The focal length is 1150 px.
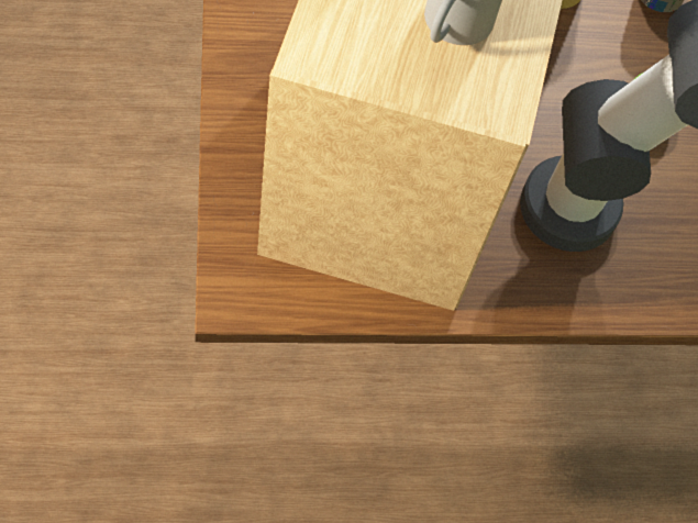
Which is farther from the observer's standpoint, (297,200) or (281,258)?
(281,258)

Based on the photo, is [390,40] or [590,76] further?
[590,76]

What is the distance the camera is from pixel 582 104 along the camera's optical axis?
1392 millimetres

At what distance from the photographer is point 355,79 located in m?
1.150

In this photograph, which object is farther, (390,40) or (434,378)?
(434,378)

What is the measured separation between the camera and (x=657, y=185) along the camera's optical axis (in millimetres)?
1594

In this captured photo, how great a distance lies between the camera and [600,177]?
1383 millimetres

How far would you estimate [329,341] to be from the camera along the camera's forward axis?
1.458 m

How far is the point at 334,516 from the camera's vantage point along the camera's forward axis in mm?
2215

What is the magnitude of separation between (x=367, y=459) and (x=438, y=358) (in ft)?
0.879

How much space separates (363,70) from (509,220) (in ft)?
1.498

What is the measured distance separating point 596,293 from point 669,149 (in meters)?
0.267

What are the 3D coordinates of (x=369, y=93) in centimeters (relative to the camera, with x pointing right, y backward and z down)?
(2.1, -114.4, -16.7)

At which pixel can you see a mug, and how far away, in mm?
(461, 19), 1149 mm

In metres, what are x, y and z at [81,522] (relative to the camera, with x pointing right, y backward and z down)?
(-0.502, -2.160, 0.491)

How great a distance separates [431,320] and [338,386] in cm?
90.4

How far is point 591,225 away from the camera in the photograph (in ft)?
4.957

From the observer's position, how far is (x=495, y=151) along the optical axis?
3.782 ft
